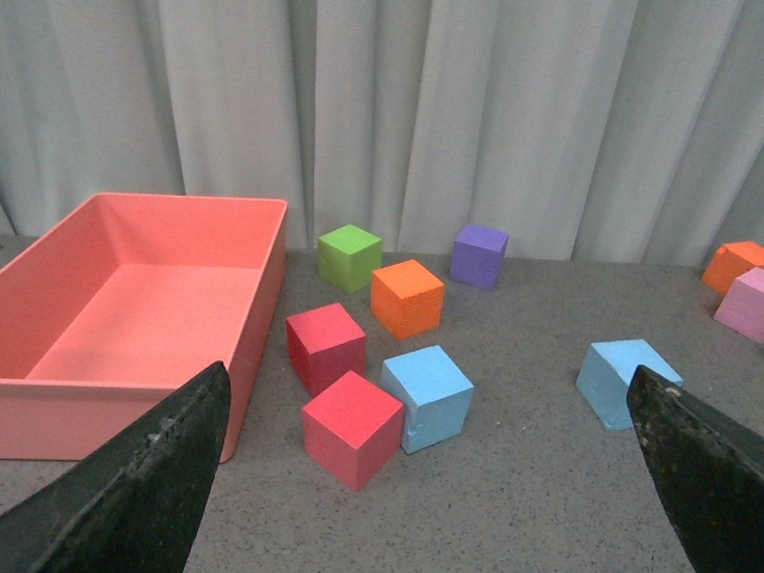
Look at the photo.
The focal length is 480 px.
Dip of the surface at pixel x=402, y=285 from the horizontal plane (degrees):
2 deg
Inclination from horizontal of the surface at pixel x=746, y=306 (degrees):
88 deg
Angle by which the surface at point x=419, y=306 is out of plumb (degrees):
0 deg
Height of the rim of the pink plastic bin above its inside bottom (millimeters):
97 mm
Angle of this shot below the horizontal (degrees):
33 deg
